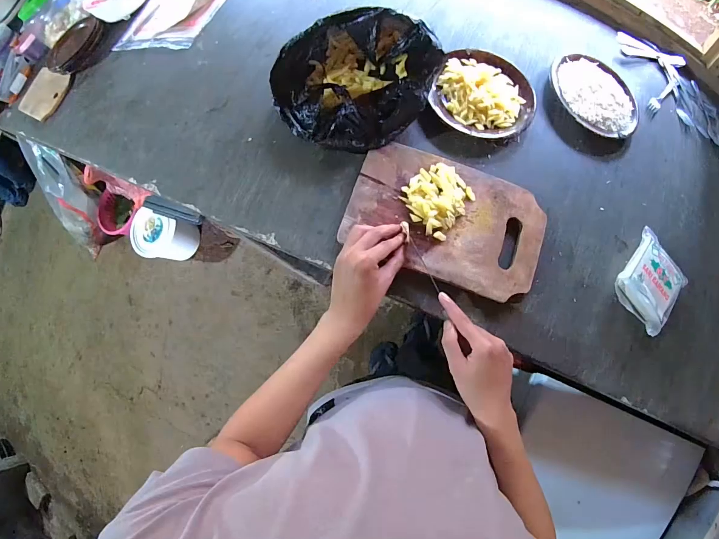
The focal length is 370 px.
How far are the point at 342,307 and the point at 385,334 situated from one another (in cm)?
94.0

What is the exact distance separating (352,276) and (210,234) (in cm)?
126.1

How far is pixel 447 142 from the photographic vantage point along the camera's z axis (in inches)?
22.35

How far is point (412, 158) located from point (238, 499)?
496 mm

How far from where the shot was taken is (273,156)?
579mm

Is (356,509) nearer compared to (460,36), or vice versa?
(356,509)

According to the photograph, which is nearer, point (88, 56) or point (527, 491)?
point (527, 491)

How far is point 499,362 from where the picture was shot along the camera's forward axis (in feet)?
1.380

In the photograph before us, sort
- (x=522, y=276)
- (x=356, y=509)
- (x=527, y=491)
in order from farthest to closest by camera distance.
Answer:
(x=522, y=276)
(x=527, y=491)
(x=356, y=509)

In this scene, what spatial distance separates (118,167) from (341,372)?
1082 millimetres

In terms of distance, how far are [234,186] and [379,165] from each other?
238 mm

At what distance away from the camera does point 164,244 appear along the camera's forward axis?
1.373 meters

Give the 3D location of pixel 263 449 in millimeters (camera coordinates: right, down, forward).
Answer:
(-125, 236, 439)

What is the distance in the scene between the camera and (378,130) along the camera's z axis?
539mm

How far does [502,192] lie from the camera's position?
1.745ft

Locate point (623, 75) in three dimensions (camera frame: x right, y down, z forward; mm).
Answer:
(547, -405, 546)

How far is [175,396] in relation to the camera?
59.27 inches

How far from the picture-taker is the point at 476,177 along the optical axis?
53.9cm

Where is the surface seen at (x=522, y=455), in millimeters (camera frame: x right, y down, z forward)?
(208, 231, 396)

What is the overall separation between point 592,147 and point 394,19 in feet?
1.275

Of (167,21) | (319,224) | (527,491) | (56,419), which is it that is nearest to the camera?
(527,491)

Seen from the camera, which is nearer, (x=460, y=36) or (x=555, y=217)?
(x=555, y=217)

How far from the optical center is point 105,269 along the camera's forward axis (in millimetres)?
1590
